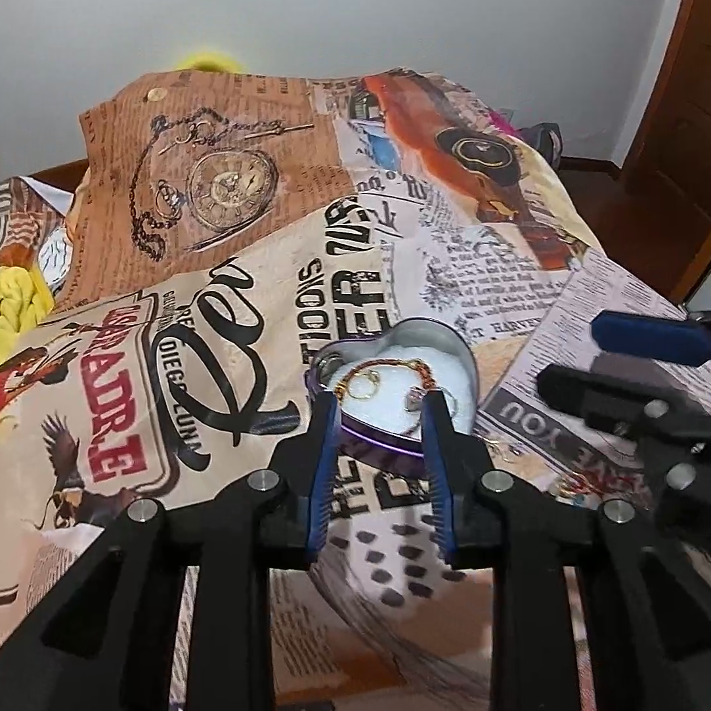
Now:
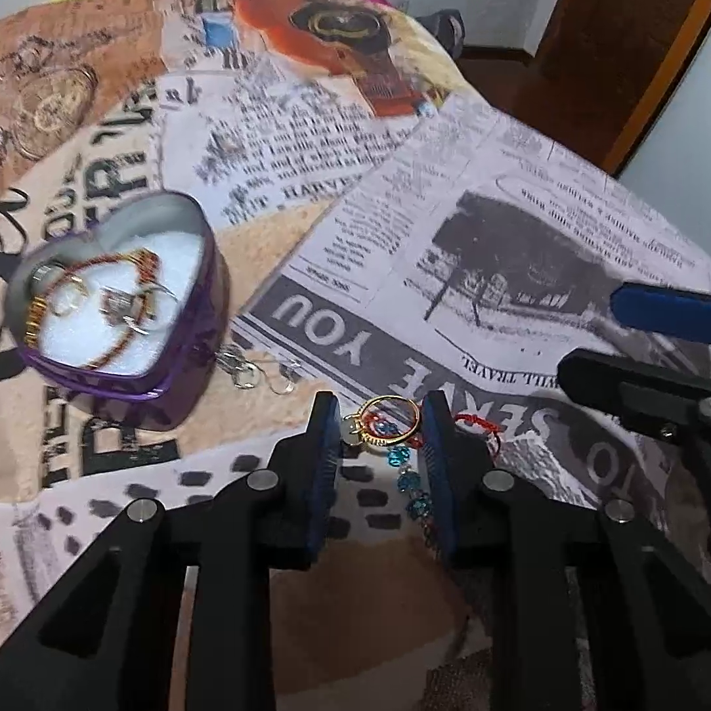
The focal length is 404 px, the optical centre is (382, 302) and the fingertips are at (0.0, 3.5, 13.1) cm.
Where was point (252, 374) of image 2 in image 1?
[490, 449]
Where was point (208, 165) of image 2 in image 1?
[432, 294]
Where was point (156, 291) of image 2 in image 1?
[443, 393]
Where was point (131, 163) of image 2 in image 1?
[370, 279]
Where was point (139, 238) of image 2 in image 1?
[403, 348]
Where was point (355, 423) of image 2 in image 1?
[558, 484]
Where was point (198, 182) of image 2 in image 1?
[428, 308]
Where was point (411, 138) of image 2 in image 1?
[566, 289]
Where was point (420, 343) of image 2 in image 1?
[586, 436]
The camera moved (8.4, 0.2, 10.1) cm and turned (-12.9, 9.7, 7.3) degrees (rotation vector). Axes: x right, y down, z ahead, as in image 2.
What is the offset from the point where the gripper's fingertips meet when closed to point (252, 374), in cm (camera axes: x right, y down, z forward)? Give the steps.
Match in image 1: (490, 449)
Lens distortion: too large to triangulate
Estimated depth ≈ 14.9 cm
Right of the camera ≈ -5.0 cm
Down from the camera ≈ 2.8 cm
From the fingertips = (right, down, depth) - fingertips = (-5.0, 2.8, 14.9) - (0.0, 3.5, 13.1) = (-5.0, -0.7, 1.8) cm
Would the fingertips close on that exact spot? no
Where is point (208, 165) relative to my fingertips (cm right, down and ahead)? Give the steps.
Match in image 1: (432, 294)
Lens distortion: too large to triangulate
Estimated depth ≈ 21.5 cm
Right of the camera ≈ -10.4 cm
Down from the camera ≈ -8.2 cm
From the fingertips = (right, down, depth) - fingertips = (-10.4, -8.2, 21.5) - (0.0, 3.5, 13.1) = (-10.4, -11.7, 8.4) cm
Would the fingertips close on that exact spot? no
